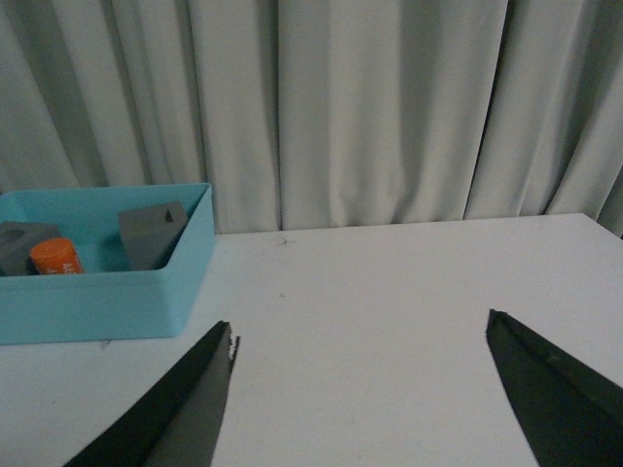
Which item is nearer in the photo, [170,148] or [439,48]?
[439,48]

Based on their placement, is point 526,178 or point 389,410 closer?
point 389,410

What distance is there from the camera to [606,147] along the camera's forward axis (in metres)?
0.622

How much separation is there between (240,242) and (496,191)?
443mm

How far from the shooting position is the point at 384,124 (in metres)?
0.593

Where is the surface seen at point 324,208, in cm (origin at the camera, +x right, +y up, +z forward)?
(2.1, 5.0, 65.7)

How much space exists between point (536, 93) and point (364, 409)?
50.2cm

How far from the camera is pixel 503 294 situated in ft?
1.707

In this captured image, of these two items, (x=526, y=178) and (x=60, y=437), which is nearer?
(x=60, y=437)

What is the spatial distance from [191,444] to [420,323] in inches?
17.20

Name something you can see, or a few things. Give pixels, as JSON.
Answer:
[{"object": "box", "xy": [97, 303]}]

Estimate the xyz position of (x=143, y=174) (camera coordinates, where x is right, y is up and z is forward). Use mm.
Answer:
(-264, 100, 606)

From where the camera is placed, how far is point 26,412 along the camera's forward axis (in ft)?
1.248

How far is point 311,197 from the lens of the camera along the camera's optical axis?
643 mm

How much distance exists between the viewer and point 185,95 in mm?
544

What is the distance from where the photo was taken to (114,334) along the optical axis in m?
0.452

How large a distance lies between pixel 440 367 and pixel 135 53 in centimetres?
54.2

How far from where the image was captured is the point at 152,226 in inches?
20.55
